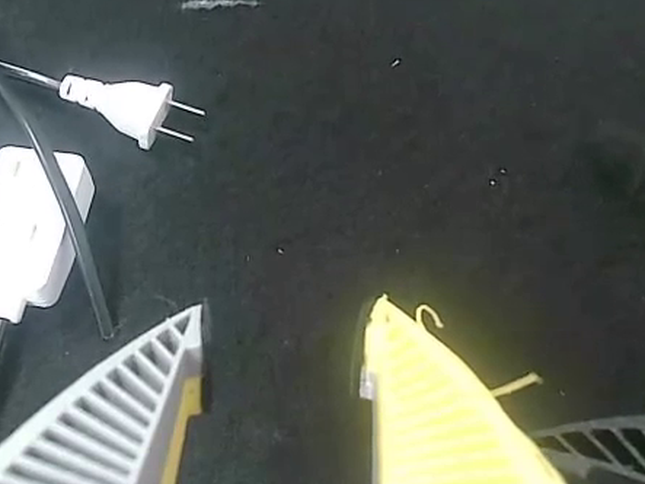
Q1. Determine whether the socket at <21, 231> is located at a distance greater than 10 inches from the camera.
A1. No

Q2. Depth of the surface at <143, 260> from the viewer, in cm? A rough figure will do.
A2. ~22 centimetres

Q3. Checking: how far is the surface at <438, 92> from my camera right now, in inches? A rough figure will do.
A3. ~10 inches

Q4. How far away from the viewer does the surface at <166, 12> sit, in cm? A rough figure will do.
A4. ~27 centimetres

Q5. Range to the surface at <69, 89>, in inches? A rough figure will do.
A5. ~9 inches

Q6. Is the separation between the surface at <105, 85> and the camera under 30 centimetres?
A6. Yes

